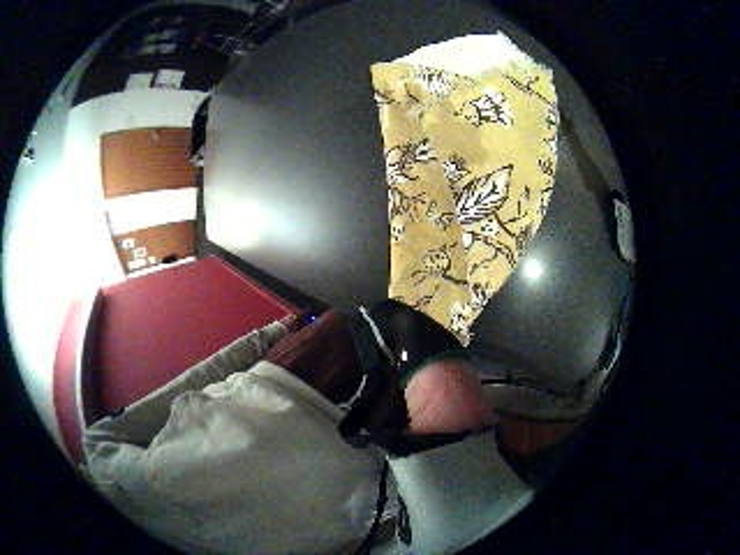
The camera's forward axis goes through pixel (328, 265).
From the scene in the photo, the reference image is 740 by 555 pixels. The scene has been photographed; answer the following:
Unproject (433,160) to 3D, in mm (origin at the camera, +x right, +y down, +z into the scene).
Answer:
(113, -113, 157)

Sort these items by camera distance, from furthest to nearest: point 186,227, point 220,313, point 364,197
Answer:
point 186,227 → point 220,313 → point 364,197

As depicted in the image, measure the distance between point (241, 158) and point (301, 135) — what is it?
0.21 meters

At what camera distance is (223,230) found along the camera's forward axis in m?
0.54

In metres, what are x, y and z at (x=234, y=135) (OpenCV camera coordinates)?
(-0.247, -0.346, 0.371)

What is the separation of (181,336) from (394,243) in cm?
175.6

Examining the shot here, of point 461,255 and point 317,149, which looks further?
point 317,149

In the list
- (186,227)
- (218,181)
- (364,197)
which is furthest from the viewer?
(186,227)

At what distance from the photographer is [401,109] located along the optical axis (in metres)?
0.15

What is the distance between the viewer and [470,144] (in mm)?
125

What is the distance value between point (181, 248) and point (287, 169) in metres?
4.25

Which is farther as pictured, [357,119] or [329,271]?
[329,271]

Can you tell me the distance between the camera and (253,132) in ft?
1.08

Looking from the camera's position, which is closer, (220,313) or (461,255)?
(461,255)

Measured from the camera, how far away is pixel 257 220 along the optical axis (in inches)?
15.84

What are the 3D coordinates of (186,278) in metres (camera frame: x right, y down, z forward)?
(-1.868, 0.174, 1.960)

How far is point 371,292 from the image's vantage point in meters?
0.27

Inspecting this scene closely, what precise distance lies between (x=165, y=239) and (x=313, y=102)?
162.06 inches

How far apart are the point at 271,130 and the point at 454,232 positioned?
36.6 centimetres

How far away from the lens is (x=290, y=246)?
35.9cm

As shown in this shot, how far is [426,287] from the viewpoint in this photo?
0.650 ft

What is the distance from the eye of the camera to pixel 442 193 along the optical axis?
165mm

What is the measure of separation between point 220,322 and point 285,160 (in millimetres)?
1661
